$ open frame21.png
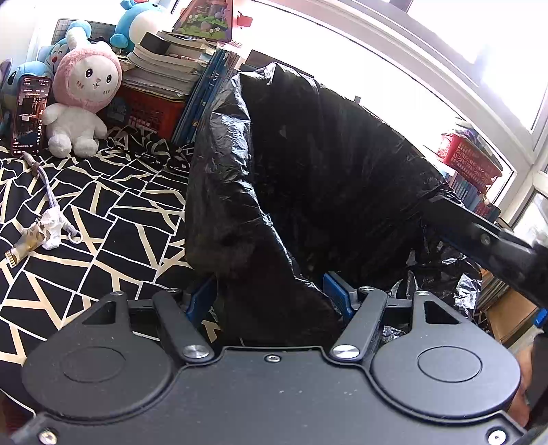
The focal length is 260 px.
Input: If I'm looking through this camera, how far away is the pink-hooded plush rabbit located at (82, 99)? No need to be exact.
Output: roughly 14 inches
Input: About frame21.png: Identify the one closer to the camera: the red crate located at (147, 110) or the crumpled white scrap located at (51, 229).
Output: the crumpled white scrap
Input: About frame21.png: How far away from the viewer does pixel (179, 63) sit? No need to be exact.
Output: roughly 18 inches
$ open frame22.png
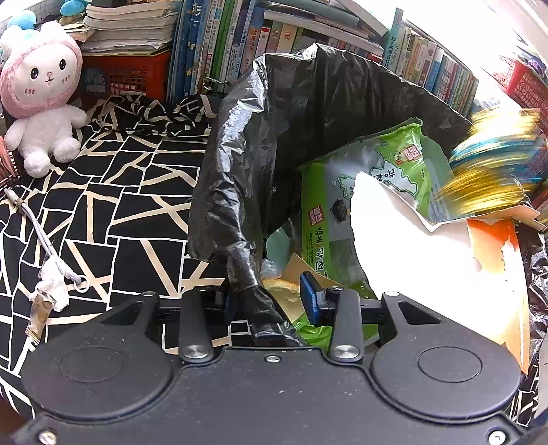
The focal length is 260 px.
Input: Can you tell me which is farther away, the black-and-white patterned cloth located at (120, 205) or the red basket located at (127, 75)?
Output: the red basket
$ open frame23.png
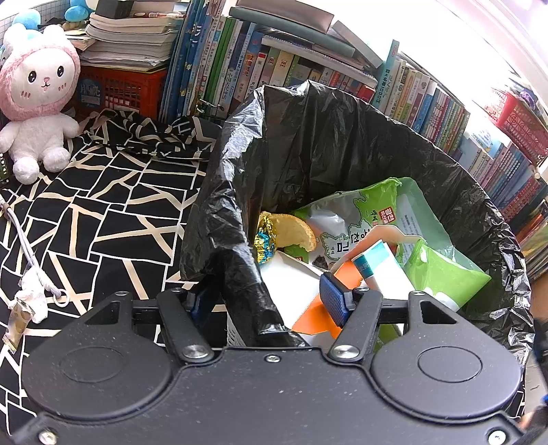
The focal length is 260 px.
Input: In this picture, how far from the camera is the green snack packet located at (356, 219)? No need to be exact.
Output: roughly 10 inches
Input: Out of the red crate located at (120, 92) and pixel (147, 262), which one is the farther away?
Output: the red crate located at (120, 92)
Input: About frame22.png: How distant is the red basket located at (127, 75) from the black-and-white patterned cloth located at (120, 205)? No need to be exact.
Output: roughly 11 inches
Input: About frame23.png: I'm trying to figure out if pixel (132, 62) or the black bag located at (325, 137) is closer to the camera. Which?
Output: the black bag located at (325, 137)
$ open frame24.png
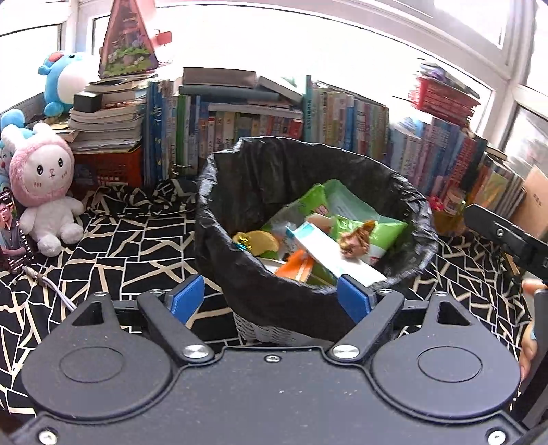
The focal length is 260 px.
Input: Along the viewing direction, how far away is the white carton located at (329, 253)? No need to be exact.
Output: roughly 10 inches
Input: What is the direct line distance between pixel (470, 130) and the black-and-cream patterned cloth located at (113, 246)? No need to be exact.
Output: roughly 36 inches
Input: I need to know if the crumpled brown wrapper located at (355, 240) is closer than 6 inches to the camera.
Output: no
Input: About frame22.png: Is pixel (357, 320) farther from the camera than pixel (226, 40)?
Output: no
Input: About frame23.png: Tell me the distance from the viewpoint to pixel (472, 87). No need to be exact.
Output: roughly 16 inches
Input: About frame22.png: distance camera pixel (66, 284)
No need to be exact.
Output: roughly 9 inches
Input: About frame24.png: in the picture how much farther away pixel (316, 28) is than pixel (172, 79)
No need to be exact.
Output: roughly 3 inches
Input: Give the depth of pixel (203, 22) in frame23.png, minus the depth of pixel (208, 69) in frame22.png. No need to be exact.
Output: -3 inches
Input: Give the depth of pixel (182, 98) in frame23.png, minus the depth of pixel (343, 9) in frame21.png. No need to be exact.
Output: -4 inches
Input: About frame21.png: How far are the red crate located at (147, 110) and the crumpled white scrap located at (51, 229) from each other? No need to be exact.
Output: roughly 16 inches
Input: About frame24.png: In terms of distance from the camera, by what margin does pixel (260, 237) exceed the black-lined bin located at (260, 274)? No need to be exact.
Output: roughly 9 inches
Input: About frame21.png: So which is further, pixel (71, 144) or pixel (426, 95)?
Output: pixel (426, 95)
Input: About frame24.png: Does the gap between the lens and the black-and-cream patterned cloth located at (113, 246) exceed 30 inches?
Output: no
